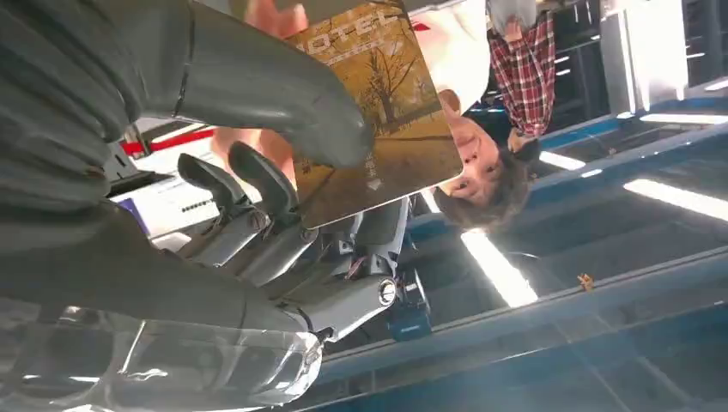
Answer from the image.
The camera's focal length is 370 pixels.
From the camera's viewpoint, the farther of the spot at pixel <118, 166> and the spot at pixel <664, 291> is the spot at pixel <664, 291>.
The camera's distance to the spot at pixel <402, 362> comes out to 8.0 feet.
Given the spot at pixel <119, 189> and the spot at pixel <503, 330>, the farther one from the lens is the spot at pixel <503, 330>.
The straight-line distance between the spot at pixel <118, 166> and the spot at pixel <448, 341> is 6.6 feet.
